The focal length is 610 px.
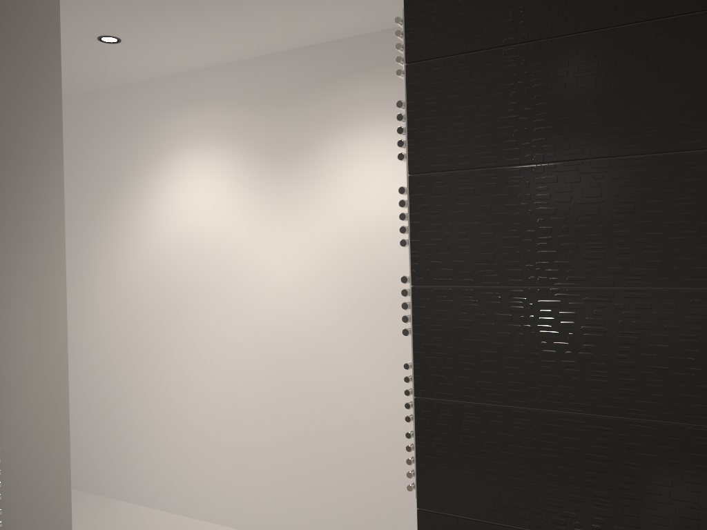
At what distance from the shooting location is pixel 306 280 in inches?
122

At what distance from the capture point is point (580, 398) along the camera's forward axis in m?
1.35

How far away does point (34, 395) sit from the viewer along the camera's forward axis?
189cm

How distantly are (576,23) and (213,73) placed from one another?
2.43 meters

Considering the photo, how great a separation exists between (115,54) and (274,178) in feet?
3.36

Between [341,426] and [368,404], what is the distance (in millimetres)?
197

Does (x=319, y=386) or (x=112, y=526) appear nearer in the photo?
(x=319, y=386)

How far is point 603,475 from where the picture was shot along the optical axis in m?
1.33

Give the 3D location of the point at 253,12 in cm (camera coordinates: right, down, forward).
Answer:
(-43, -100, 264)

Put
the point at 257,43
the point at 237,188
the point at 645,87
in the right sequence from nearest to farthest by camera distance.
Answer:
1. the point at 645,87
2. the point at 257,43
3. the point at 237,188

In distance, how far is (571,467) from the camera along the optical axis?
1362 mm

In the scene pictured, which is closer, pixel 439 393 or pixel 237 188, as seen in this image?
pixel 439 393

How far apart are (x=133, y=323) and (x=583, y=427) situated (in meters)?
2.96

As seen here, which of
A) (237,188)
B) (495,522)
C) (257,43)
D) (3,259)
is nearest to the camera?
(495,522)

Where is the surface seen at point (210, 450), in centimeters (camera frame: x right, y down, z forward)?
(-79, 115, 340)

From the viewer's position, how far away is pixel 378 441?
2913mm

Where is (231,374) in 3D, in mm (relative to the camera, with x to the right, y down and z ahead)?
(-663, 705, 3329)

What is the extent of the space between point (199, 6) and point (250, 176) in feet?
3.11

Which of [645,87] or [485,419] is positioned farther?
[485,419]

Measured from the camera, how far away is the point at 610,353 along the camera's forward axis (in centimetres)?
132

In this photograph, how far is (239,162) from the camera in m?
3.29

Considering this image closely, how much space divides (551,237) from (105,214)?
3.13 metres

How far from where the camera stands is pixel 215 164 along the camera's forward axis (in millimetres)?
3373
